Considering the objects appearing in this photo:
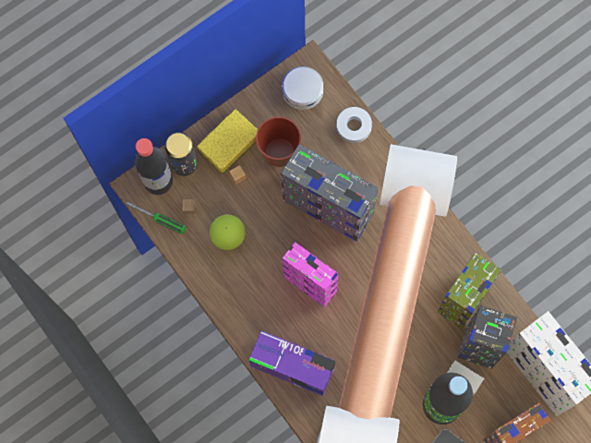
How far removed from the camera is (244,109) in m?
2.701

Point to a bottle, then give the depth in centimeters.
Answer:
[447, 398], 231.7 centimeters

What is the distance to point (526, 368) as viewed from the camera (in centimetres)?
250.1

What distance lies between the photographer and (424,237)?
6.809 feet

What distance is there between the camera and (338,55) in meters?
3.553

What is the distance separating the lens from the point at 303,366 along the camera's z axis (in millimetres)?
2476

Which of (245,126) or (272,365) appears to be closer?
(272,365)

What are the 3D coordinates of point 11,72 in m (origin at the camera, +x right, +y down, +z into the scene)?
(-0.772, -0.406, 3.554)

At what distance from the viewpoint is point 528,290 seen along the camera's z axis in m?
3.383

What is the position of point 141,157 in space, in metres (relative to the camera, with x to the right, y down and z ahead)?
(-0.290, -0.121, 2.466)

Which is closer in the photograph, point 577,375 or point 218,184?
point 577,375

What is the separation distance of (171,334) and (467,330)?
1.082 metres

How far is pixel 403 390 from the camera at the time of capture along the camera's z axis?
8.367 feet

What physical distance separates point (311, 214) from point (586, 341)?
3.505 ft

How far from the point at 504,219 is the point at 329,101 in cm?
90.6

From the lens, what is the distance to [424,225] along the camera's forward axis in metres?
2.079

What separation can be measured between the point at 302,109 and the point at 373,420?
3.070 feet

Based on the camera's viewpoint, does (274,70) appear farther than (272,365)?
Yes
